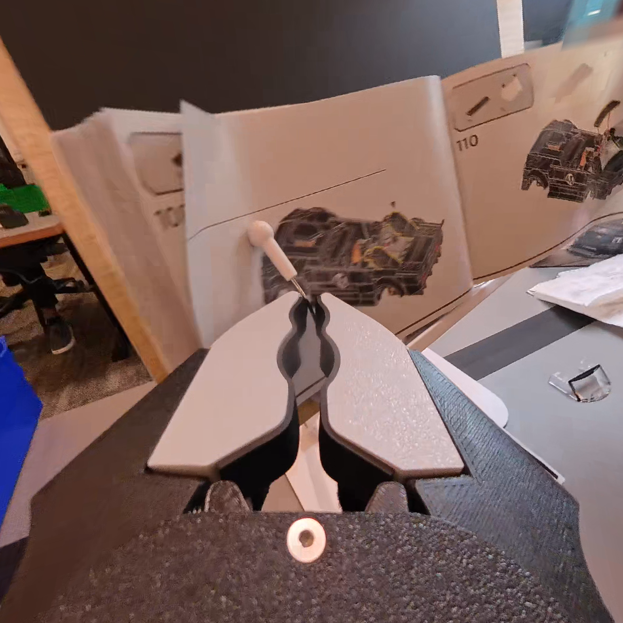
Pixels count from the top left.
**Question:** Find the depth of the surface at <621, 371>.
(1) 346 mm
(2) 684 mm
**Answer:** (1) 346 mm

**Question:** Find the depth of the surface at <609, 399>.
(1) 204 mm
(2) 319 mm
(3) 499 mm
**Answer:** (2) 319 mm

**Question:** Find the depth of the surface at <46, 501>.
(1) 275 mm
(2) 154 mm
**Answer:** (1) 275 mm

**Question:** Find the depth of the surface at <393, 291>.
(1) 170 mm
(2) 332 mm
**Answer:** (1) 170 mm

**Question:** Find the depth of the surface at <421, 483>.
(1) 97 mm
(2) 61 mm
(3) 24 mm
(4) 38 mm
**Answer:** (2) 61 mm

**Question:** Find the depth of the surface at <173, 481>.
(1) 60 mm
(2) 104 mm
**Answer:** (1) 60 mm

